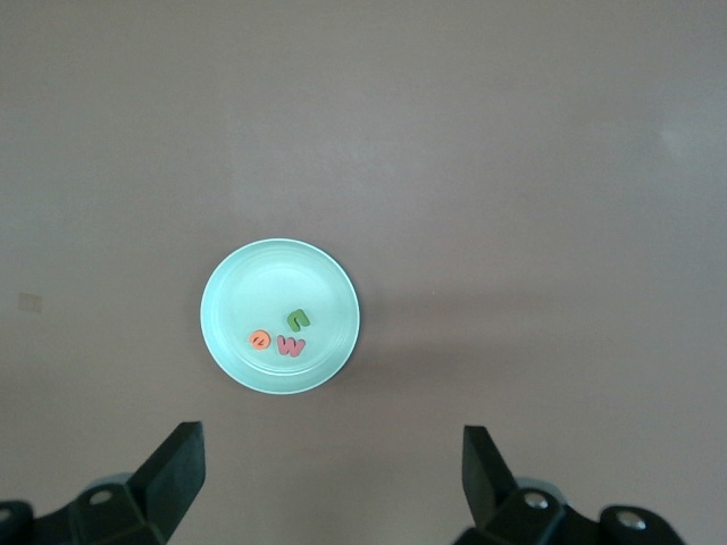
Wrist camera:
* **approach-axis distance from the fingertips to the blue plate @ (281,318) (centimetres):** 40
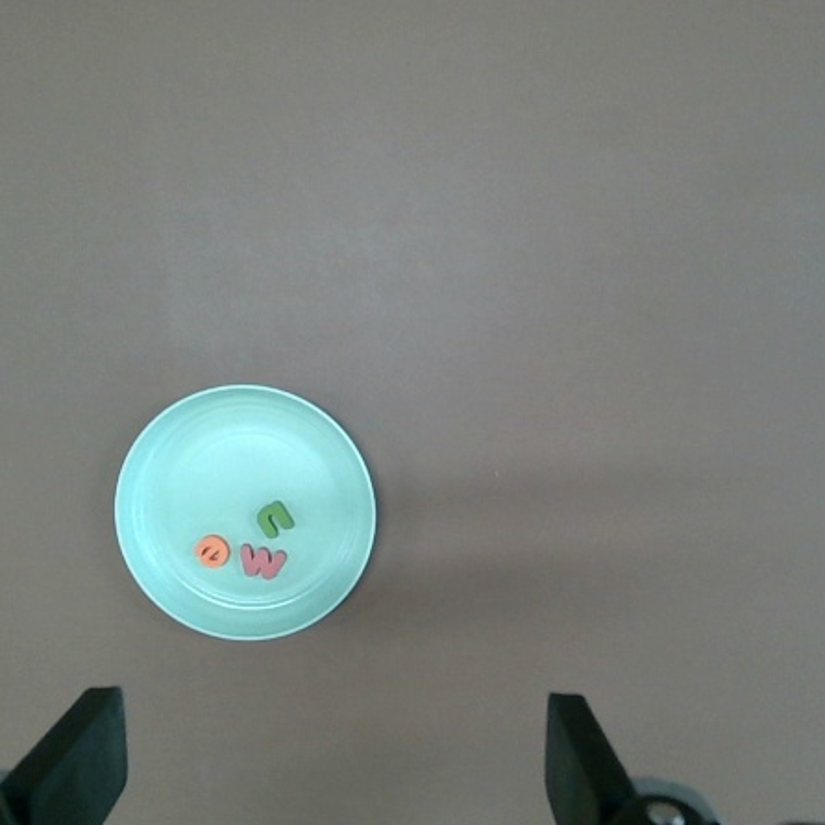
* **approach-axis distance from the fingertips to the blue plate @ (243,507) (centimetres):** 40
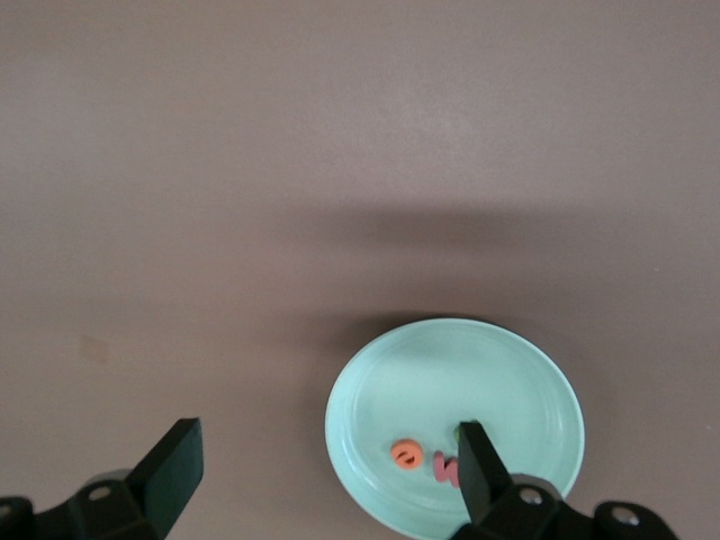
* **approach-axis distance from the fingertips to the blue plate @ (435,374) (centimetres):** 18
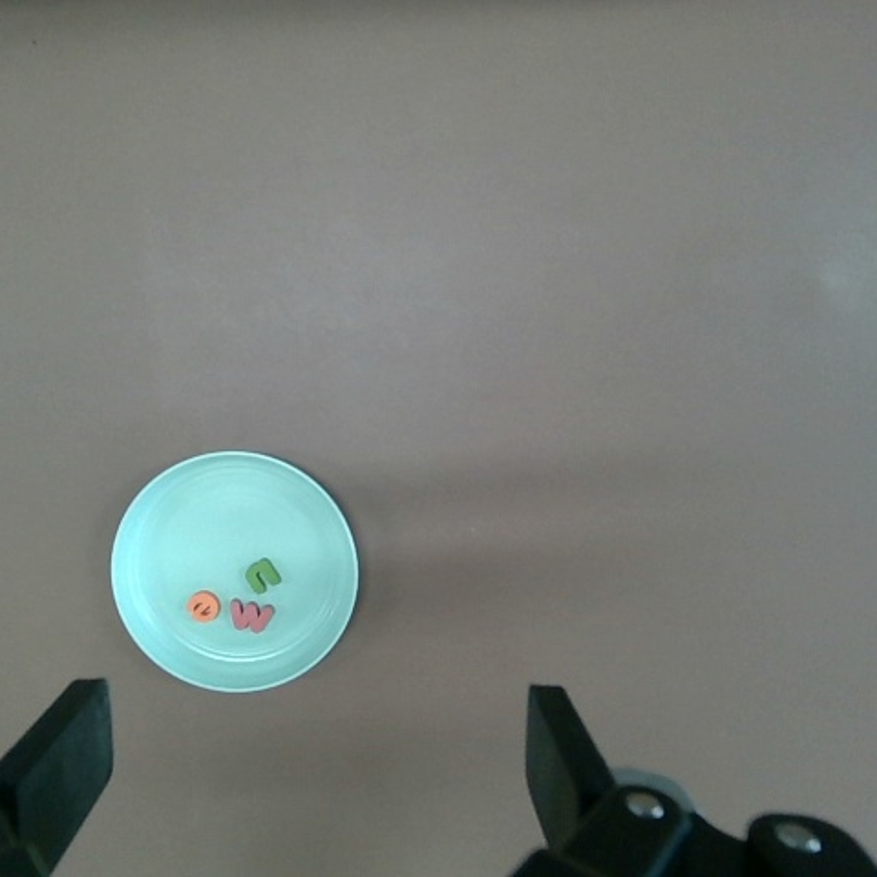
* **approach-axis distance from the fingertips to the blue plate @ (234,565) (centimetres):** 42
